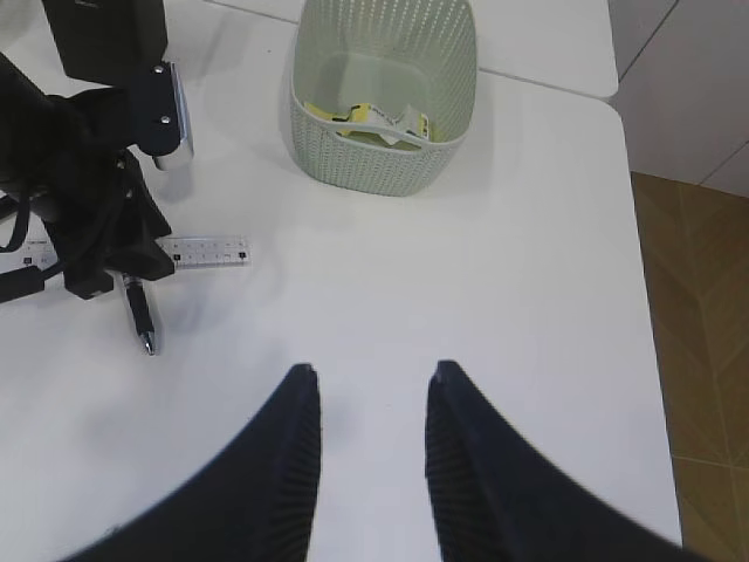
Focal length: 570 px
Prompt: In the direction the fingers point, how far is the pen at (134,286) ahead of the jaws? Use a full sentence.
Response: The pen at (134,286) lies ahead of the gripper tips, along the gripper axis, by 28.4 centimeters.

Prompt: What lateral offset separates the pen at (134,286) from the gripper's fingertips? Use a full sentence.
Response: Centering the tool tip on the pen at (134,286) calls for a sideways translation of 16.9 centimeters to the left.

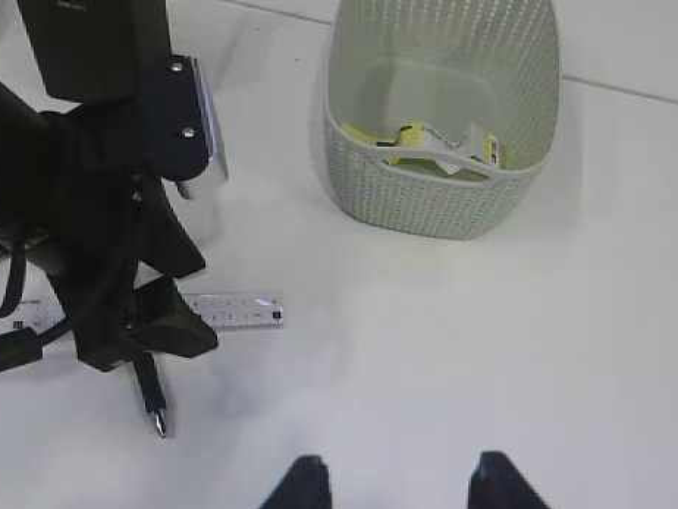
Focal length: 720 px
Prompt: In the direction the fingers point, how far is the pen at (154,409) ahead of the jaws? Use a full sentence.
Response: The pen at (154,409) lies ahead of the gripper tips, along the gripper axis, by 26.3 centimeters.

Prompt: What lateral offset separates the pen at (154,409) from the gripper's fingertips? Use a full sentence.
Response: Centering the tool tip on the pen at (154,409) calls for a sideways translation of 13.4 centimeters to the left.

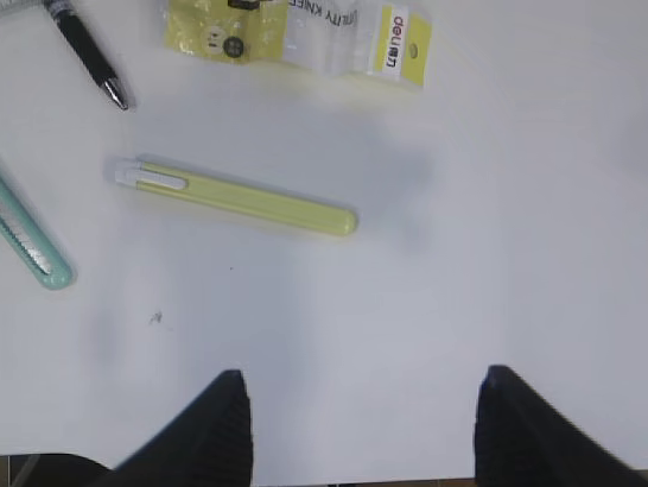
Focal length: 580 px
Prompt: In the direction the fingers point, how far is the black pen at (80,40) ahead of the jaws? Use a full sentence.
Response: The black pen at (80,40) lies ahead of the gripper tips, along the gripper axis, by 23.2 centimeters.

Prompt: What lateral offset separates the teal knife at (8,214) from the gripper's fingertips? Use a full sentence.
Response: Centering the tool tip on the teal knife at (8,214) calls for a sideways translation of 18.3 centimeters to the left.

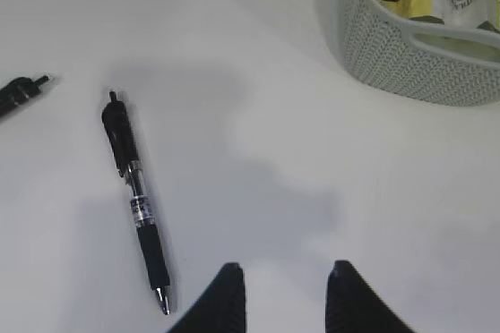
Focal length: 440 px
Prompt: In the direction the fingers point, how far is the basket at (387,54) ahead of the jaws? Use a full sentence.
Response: The basket at (387,54) lies ahead of the gripper tips, along the gripper axis, by 17.3 centimeters.

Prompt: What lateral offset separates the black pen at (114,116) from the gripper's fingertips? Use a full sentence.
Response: Centering the tool tip on the black pen at (114,116) calls for a sideways translation of 10.6 centimeters to the left.

